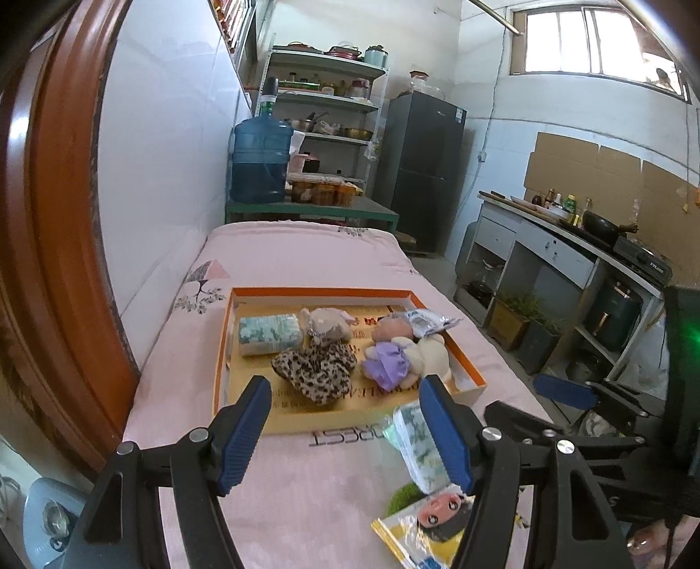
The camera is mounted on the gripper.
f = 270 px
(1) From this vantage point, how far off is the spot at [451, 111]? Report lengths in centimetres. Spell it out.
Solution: One hundred ninety centimetres.
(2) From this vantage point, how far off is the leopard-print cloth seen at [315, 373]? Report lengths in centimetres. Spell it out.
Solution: Twenty-seven centimetres.
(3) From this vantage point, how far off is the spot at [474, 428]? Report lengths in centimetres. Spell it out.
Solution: Eight centimetres.
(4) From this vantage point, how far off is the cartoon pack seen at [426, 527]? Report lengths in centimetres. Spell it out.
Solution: Thirteen centimetres.
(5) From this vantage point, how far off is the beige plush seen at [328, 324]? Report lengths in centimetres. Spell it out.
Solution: Thirty centimetres.
